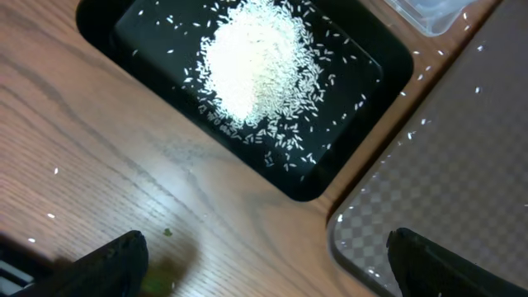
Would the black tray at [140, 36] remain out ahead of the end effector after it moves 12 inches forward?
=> no
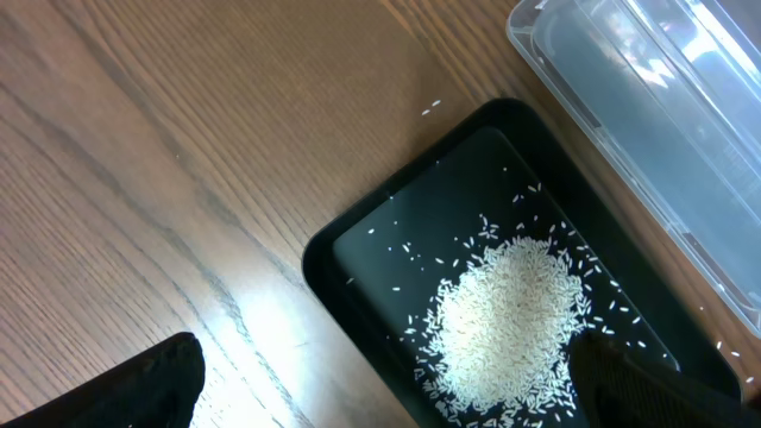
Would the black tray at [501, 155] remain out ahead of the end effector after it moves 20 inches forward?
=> no
